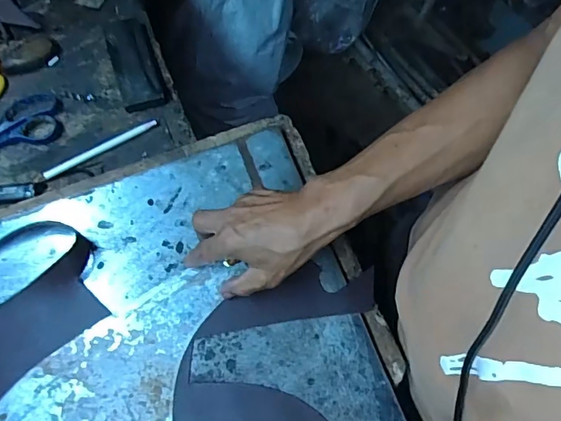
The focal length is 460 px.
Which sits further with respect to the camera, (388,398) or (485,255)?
(388,398)

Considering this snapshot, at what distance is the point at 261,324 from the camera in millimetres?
455

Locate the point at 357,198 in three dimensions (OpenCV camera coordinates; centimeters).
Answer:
(6.4, -1.0, 38.8)

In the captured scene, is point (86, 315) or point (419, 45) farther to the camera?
point (419, 45)

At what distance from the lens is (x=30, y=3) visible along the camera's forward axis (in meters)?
0.686

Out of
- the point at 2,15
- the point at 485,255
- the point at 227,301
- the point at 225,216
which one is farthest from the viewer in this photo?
the point at 2,15

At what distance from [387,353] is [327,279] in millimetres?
90

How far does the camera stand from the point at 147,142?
0.568 metres

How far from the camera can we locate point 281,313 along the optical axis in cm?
45.8

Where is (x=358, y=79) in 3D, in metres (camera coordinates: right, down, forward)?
(0.285, -0.479, 1.697)

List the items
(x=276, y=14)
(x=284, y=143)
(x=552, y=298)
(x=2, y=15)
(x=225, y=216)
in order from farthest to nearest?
(x=276, y=14)
(x=2, y=15)
(x=284, y=143)
(x=225, y=216)
(x=552, y=298)

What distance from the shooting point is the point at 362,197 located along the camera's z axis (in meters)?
0.388

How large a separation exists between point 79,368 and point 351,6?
146.1cm

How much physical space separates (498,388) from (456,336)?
0.046 m

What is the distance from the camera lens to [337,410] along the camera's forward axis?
425 mm

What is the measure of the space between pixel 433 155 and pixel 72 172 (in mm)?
410

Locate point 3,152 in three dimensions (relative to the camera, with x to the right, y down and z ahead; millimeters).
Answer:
(-334, -70, 559)

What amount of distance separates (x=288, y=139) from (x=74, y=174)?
257 millimetres

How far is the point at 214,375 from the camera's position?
43.6cm

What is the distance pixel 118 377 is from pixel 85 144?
0.283 metres

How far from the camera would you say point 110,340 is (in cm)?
44.6

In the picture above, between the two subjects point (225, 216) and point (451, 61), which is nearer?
point (225, 216)

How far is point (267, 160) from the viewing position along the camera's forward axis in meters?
0.516
